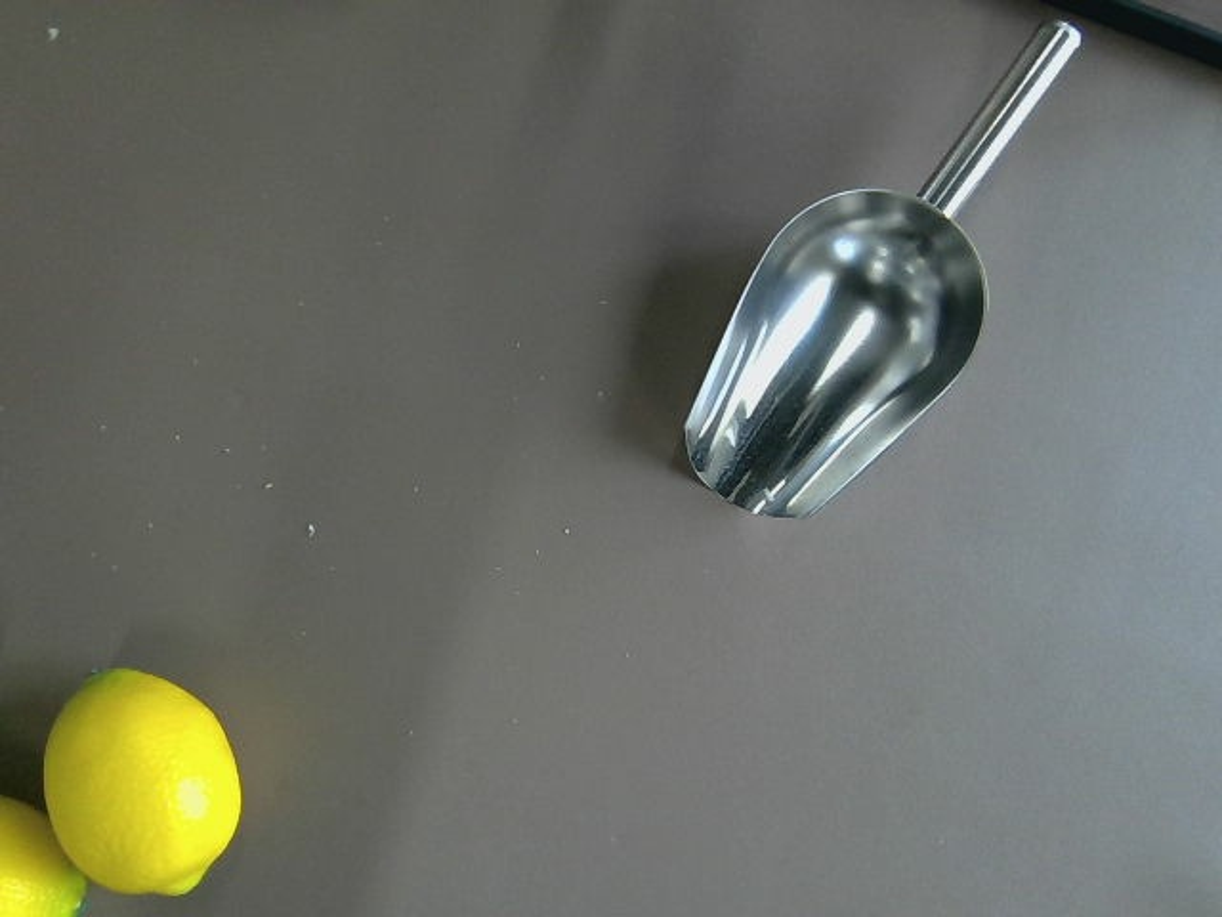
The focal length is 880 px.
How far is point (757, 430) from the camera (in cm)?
38.7
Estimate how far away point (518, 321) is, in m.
0.402
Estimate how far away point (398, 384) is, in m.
0.398
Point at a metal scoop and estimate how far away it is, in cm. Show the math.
Position in the image: (854, 325)
Endpoints: (800, 213), (985, 305)
Apparent span = √((985 − 800)² + (305 − 213)²) = 207 px
Physical span ≈ 8.6 cm
Distance from the camera = focal length × physical span / apparent span = 880 × 8.6 / 207 = 36.6 cm
